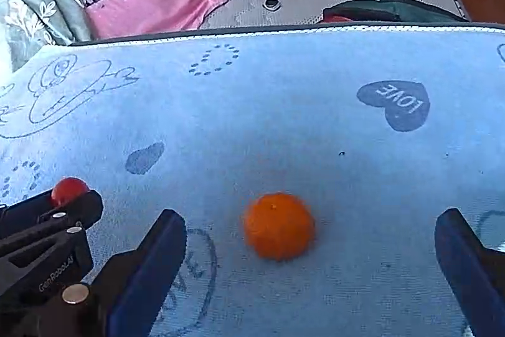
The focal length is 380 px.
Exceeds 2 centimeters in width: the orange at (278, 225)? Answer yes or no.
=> yes
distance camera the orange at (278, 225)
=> Around 202 millimeters.
